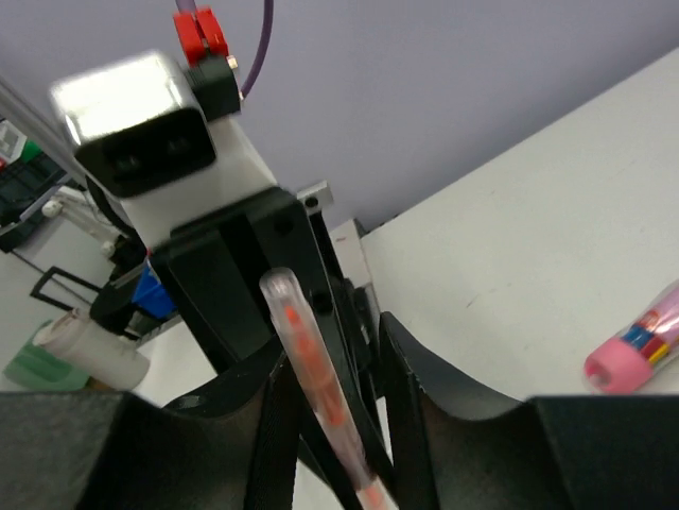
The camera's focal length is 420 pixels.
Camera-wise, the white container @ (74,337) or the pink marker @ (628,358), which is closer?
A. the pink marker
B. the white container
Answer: A
